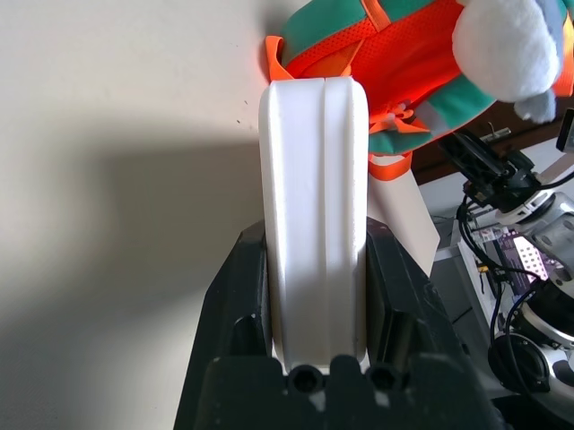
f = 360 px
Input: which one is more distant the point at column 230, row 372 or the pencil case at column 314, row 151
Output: The pencil case at column 314, row 151 is more distant.
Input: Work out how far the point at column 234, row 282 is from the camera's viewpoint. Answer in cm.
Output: Looks like 8.7 cm.
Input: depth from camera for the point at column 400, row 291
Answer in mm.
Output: 81 mm.
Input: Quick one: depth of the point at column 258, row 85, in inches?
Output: 11.8 in.
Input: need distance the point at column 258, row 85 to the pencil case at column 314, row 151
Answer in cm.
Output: I get 23.0 cm.
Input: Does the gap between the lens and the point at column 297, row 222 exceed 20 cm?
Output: No
